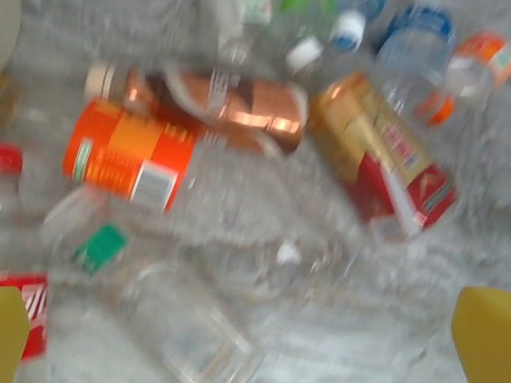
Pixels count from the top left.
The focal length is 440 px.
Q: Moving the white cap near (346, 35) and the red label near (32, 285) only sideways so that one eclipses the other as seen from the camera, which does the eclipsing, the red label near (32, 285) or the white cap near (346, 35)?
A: the red label
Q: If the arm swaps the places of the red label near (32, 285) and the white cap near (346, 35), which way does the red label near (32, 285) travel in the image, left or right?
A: right
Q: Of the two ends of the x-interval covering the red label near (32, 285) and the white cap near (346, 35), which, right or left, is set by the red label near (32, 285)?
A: left
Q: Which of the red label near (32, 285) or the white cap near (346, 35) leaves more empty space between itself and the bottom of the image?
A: the white cap
